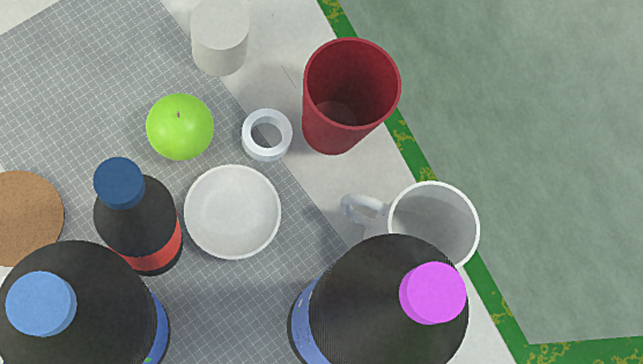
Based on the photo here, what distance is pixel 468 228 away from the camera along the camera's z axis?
23.95 inches

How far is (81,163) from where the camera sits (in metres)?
0.659

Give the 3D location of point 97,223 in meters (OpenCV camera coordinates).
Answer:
(-0.161, 0.030, 0.502)

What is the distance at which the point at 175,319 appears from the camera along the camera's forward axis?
0.636 m

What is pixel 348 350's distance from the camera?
41.6 cm

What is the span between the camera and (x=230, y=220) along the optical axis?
2.172 ft

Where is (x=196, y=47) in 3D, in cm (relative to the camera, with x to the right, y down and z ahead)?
(-11.7, -12.5, 66.2)

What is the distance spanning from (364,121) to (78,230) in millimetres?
287

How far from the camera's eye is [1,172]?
2.105ft

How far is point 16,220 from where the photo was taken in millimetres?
633

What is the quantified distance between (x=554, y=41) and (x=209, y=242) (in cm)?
56.0

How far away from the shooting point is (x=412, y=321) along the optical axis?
1.221 ft

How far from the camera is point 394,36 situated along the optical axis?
1382mm

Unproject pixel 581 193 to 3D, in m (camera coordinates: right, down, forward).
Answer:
(0.370, 0.017, 1.049)
